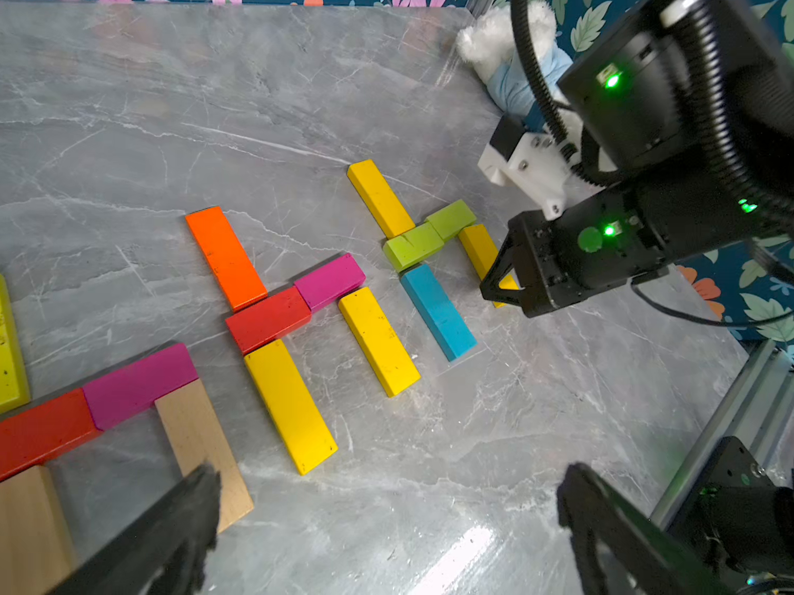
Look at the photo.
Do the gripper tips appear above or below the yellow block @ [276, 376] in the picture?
below
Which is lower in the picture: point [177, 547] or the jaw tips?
point [177, 547]
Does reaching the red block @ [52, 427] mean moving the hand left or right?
left
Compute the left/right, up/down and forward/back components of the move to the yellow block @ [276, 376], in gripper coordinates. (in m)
0.091 m left, 0.091 m down and 0.144 m forward
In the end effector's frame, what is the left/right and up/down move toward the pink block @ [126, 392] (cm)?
17.8 cm left and 7.7 cm down
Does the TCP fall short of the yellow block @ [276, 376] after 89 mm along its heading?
yes
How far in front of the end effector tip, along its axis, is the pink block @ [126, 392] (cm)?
about 11.3 cm
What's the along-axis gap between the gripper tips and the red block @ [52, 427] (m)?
about 0.089 m
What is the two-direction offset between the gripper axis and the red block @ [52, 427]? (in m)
0.207 m left and 0.080 m down
